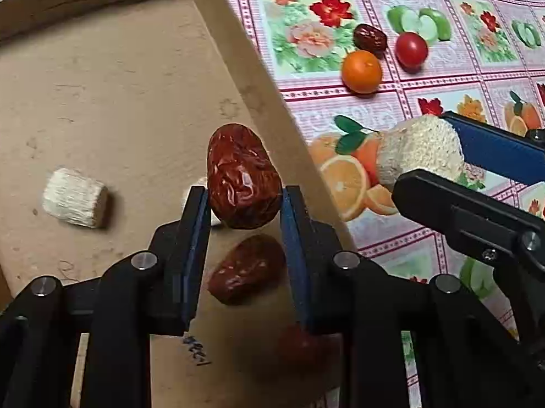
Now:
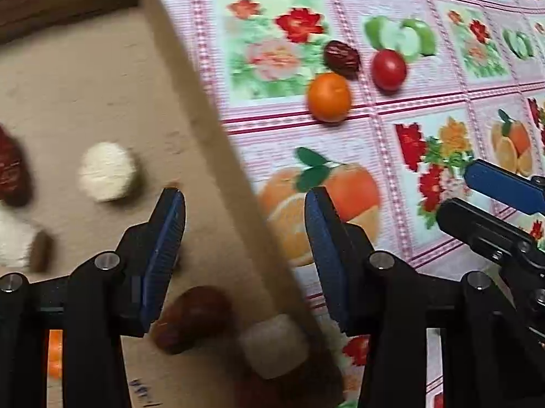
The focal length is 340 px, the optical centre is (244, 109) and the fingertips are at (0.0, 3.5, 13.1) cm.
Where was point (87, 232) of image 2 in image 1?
[148, 187]
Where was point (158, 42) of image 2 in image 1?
[210, 22]
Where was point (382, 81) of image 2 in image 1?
[406, 60]
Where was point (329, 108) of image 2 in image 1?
[363, 81]
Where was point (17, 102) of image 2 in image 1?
[75, 73]
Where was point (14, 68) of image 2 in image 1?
[71, 44]
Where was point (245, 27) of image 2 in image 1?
[285, 12]
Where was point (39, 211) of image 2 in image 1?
[100, 169]
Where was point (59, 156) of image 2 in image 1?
[118, 120]
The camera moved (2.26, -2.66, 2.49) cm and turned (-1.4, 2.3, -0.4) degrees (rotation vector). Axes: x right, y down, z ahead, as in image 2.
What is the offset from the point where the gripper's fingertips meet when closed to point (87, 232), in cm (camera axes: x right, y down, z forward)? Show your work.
In image 1: (148, 187)
Lens distortion: too large to triangulate
Estimated depth ≈ 16.9 cm
Right of the camera ≈ -8.9 cm
Down from the camera ≈ 7.0 cm
From the fingertips = (right, down, depth) - fingertips = (-8.9, 7.0, 16.9) - (0.0, 3.5, 13.1) = (-8.9, 3.5, 3.8) cm
Would the fingertips close on that exact spot? no
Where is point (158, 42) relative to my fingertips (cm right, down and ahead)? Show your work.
In image 1: (210, 22)
Lens distortion: small
With the camera's turn undone = (210, 22) rotated by (1.4, -2.3, 0.4) degrees = (197, 12)
Shift in x = 197 - 158 = 39 px
Pixels from centre = 197 - 244 = -47 px
Depth = (focal length · move right - pixels from centre · move ahead) / shift = (340 · 2.26 - (-47) · 2.49) / 39 = (768.4 - (-117.03)) / 39 = 885.43 / 39 = 22.7 cm
Right of the camera ≈ -5.9 cm
Down from the camera ≈ -4.6 cm
From the fingertips = (right, down, depth) - fingertips = (-5.9, -4.6, 22.7) - (0.0, 3.5, 13.1) = (-5.9, -8.1, 9.6) cm
Would the fingertips close on that exact spot? no
